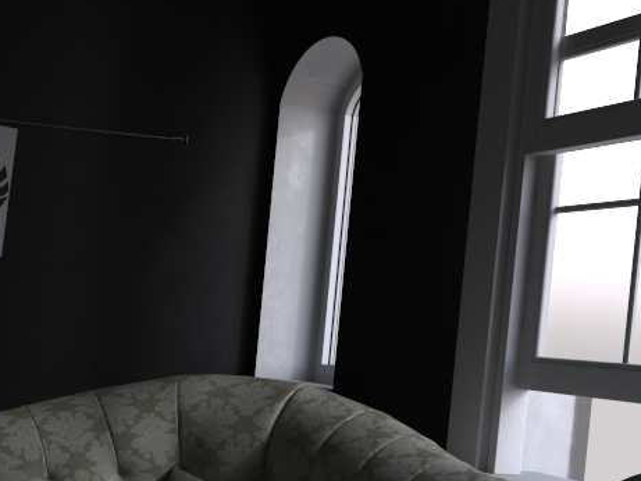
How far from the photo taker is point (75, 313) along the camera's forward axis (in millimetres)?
5545

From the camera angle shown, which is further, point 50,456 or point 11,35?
point 11,35

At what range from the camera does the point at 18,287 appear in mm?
5439

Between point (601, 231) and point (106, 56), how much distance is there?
2.83 m

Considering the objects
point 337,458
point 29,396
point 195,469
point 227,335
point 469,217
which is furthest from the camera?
point 227,335

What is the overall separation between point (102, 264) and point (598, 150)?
267 cm

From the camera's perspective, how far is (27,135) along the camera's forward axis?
549cm

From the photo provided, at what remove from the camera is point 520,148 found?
3890 millimetres

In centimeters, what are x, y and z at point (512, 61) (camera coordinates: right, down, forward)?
(60, -55, 394)

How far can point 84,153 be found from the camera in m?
5.60

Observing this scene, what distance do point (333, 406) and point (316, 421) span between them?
0.29 feet

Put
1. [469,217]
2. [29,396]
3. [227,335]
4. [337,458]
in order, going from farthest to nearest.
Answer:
[227,335] → [29,396] → [469,217] → [337,458]

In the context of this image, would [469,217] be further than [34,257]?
No

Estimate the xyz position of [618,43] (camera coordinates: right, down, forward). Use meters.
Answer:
(0.83, -0.55, 3.58)

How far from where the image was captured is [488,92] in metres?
4.04

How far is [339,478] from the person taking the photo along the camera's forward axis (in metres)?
3.43

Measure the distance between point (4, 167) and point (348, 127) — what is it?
163 cm

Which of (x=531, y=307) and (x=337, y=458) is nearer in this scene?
(x=337, y=458)

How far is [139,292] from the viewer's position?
18.6 feet

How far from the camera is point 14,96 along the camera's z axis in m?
5.47

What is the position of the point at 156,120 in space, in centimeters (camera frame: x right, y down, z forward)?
(-76, -55, 575)

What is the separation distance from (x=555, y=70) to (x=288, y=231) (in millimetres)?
2315

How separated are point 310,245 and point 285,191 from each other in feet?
0.94
